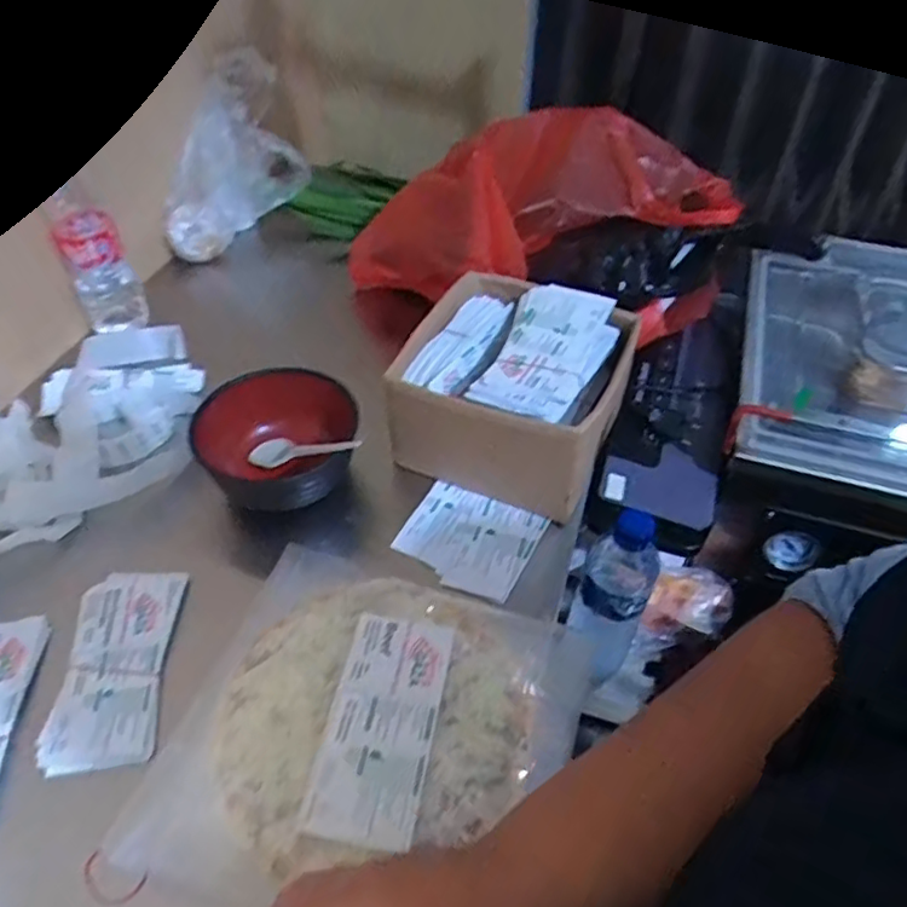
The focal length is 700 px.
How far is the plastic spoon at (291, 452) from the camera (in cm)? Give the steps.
Edges: (252, 465), (360, 440)
Actual span parallel to the image plane ≈ 9.7 cm
Span in pixels = √((360 - 252)² + (465 - 440)²) = 111 px
Distance = focal length × actual span / span in pixels = 700 × 9.7 / 111 = 61.2 cm
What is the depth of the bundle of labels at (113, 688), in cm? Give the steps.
Edges: (129, 573), (88, 772)
Actual span parallel to the image plane ≈ 15.2 cm
Span in pixels = √((129 - 88)² + (772 - 573)²) = 203 px
Distance = focal length × actual span / span in pixels = 700 × 15.2 / 203 = 52.4 cm
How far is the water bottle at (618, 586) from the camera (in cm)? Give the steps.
Edges: (653, 519), (590, 682)
Actual span parallel to the image plane ≈ 16.5 cm
Span in pixels = √((653 - 590)² + (682 - 519)²) = 175 px
Distance = focal length × actual span / span in pixels = 700 × 16.5 / 175 = 66.0 cm
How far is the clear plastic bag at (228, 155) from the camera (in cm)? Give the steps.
Edges: (256, 49), (179, 259)
Actual span parallel to the image plane ≈ 28.0 cm
Span in pixels = √((256 - 179)² + (259 - 49)²) = 224 px
Distance = focal length × actual span / span in pixels = 700 × 28.0 / 224 = 87.5 cm
